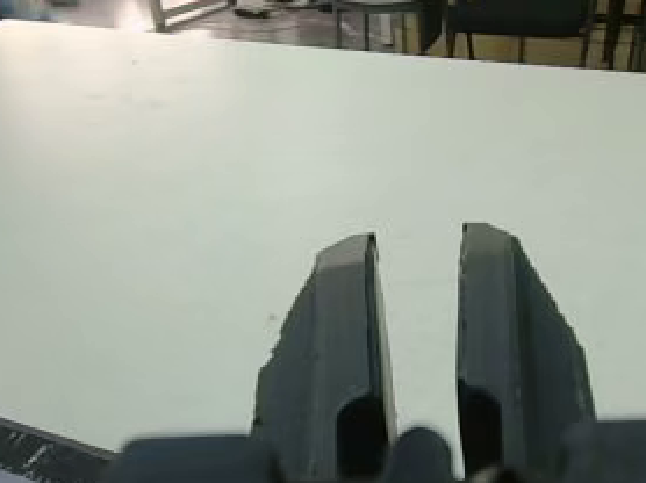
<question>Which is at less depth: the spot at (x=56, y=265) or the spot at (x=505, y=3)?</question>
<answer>the spot at (x=56, y=265)</answer>
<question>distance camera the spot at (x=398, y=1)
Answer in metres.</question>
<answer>2.405 m</answer>
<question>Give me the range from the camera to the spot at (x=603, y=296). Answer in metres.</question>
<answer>0.302 m</answer>
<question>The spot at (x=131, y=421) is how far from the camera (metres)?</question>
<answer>0.265 m</answer>
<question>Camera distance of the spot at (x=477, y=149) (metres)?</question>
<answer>0.466 m</answer>
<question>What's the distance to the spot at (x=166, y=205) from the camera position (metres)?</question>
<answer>0.435 m</answer>
